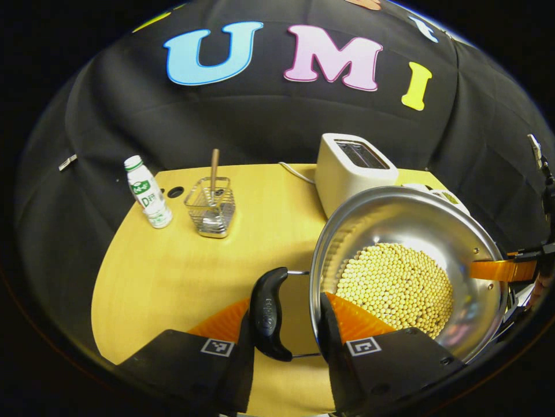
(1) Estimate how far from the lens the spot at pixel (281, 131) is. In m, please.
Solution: 0.625
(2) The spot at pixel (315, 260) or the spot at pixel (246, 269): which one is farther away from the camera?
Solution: spot at pixel (246, 269)
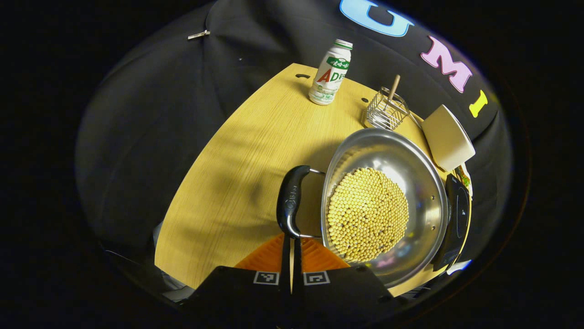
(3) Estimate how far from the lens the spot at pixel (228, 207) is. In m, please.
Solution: 0.179
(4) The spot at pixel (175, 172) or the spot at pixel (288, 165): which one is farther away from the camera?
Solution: spot at pixel (175, 172)
